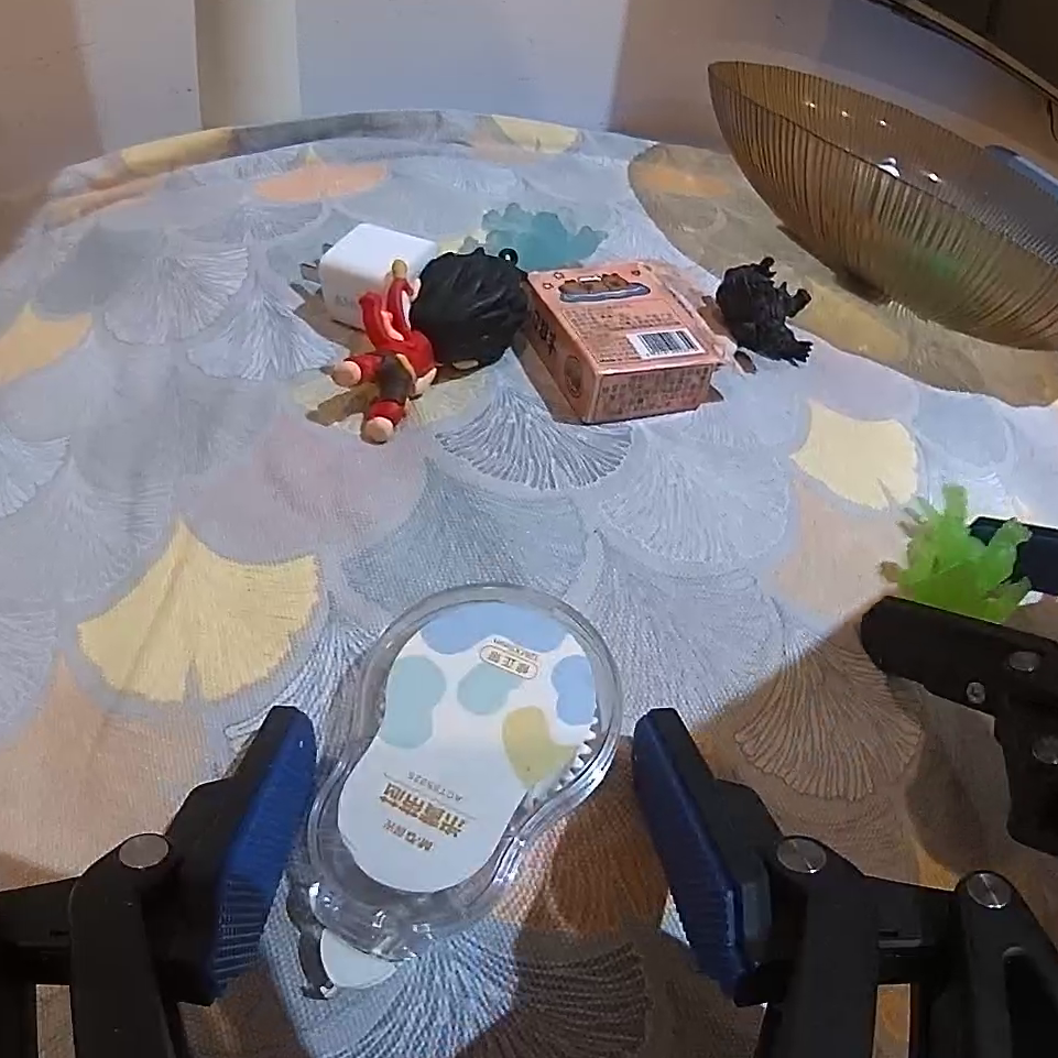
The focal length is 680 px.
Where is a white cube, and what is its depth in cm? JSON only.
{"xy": [361, 261], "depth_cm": 18.4}
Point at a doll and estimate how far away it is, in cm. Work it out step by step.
Pixel: (465, 311)
Opposite edges: (389, 278), (456, 368)
Apparent span = sqrt((456 - 389)^2 + (368 - 278)^2) = 112 px
Actual span ≈ 3.2 cm
Distance from the camera = focal length * actual span / apparent span = 680 * 3.2 / 112 = 19.4 cm
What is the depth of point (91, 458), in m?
0.163
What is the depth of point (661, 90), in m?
0.377
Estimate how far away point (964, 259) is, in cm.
18.1
